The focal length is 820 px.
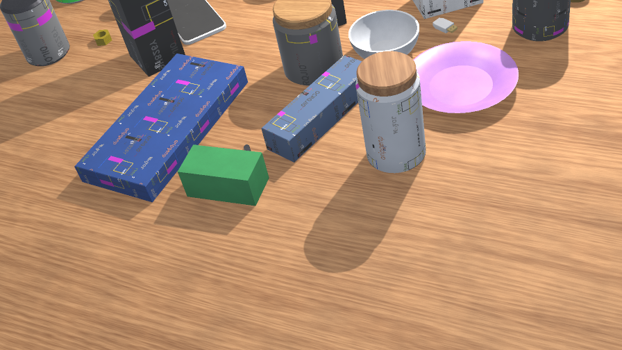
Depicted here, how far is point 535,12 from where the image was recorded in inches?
44.48

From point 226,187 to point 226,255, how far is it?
91 millimetres

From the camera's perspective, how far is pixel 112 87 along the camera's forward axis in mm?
1258

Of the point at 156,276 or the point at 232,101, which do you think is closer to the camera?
the point at 156,276

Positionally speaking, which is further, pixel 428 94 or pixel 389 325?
pixel 428 94

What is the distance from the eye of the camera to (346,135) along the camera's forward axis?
1.095 metres

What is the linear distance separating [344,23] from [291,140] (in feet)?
1.000

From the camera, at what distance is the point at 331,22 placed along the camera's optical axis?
3.687ft

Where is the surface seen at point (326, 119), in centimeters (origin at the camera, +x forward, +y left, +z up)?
(109.3, -2.1, 7.5)

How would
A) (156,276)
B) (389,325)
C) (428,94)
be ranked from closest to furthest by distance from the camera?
(389,325), (156,276), (428,94)

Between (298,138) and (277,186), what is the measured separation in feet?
0.227

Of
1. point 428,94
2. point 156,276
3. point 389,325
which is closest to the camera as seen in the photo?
point 389,325

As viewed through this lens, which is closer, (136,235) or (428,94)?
(136,235)

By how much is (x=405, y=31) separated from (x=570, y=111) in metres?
0.281

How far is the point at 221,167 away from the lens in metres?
1.023

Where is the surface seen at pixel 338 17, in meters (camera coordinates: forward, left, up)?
(1.263, -0.042, 0.245)

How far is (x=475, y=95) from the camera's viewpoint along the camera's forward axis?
1104 mm

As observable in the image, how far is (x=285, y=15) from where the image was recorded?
111.5 centimetres

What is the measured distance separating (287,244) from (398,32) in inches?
16.22

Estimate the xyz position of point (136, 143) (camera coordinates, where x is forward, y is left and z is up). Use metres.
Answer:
(1.106, 0.237, 0.043)

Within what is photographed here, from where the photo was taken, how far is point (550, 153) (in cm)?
101.2

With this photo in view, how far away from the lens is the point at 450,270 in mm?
911

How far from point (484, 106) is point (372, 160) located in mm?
168
